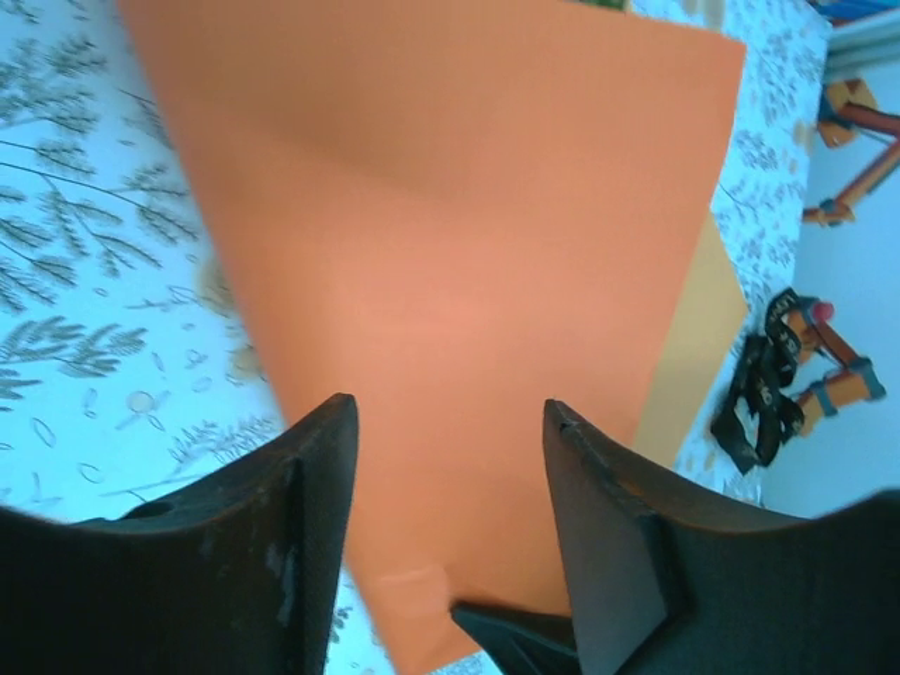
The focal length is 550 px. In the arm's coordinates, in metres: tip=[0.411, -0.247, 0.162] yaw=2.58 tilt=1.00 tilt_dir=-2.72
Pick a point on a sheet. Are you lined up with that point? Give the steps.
Sheet: pixel (86, 450)
Spot straight below the gripper: (255, 356)
Gap right in the image ≈ -0.069 m
Gap up in the image ≈ -0.034 m
Image right, in the arm's axes = (cos(yaw), sin(yaw)) = (cos(2.58), sin(2.58)) = (-0.846, 0.533)
Image up, in the arm's axes = (-sin(yaw), cos(yaw)) = (-0.533, -0.846)
Move = gap right × image right + gap up × image up = -0.069 × (-0.846, 0.533) + (-0.034) × (-0.533, -0.846) = (0.076, -0.008) m
Goal = tip + move = (0.411, -0.247) + (0.076, -0.008) = (0.487, -0.255) m
Distance to move = √(0.076² + (-0.008)²) = 0.076 m
Lined up (within 0.02 m)? 0.076 ≥ 0.02, so no
